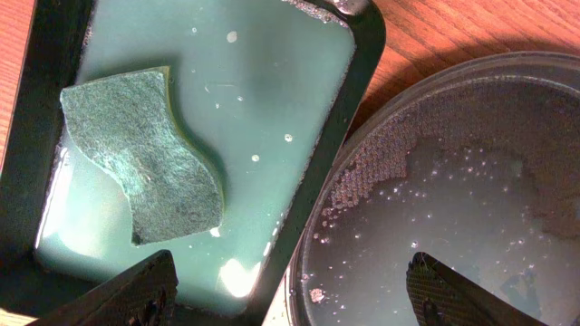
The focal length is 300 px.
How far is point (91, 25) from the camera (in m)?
0.192
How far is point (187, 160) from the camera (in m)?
0.201
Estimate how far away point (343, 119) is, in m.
0.212
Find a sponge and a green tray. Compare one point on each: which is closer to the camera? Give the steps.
Sponge: pixel (140, 163), depth ≈ 19.4 cm
Green tray: pixel (263, 108), depth ≈ 21.6 cm
Comparison: 19.4 < 21.6
Closer: sponge
